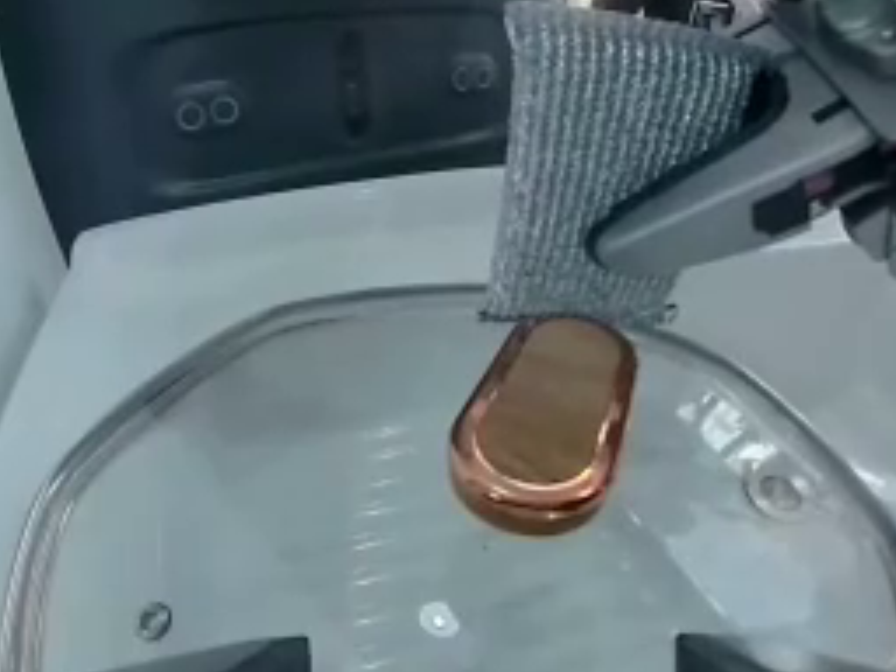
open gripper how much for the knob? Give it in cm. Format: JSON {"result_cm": 3.7}
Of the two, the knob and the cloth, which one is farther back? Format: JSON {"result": "cloth"}
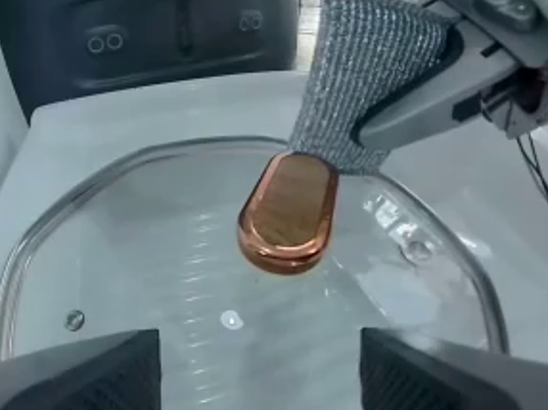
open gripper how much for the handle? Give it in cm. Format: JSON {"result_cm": 3.8}
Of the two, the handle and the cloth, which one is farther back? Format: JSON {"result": "cloth"}
